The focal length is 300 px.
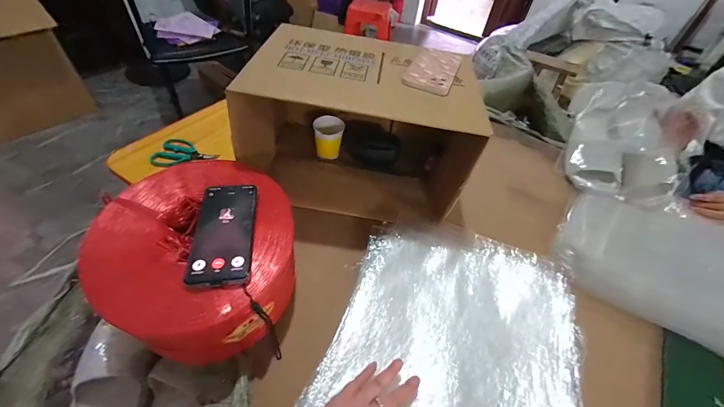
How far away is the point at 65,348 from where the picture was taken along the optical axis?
49.4 cm

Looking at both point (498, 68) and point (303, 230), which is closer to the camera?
point (303, 230)

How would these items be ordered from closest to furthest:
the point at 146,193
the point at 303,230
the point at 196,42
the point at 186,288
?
the point at 186,288
the point at 146,193
the point at 303,230
the point at 196,42

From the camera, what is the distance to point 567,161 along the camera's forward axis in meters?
0.806

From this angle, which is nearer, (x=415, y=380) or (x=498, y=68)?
(x=415, y=380)

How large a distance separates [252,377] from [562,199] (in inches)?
30.13

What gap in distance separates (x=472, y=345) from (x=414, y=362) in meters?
0.096

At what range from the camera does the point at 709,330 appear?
1.672ft

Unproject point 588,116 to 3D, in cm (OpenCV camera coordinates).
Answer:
(65.4, -25.1, 87.7)

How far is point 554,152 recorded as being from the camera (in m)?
0.876

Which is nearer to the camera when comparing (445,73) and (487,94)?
(445,73)

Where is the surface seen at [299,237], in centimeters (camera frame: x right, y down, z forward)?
(-12.5, 6.7, 60.6)

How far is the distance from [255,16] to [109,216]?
2.285 metres

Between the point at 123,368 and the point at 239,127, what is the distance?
0.420 m

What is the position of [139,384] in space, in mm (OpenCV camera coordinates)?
(-343, 280, 468)

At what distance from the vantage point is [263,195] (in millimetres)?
476

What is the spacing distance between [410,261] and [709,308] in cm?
50.8

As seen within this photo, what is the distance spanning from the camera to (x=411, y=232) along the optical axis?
57.8cm

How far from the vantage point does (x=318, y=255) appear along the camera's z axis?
565 mm

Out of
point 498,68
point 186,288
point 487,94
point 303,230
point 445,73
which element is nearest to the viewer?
point 186,288

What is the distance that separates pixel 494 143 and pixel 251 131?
2.257 ft

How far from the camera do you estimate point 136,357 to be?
46.6 centimetres

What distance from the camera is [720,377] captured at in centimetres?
48.3
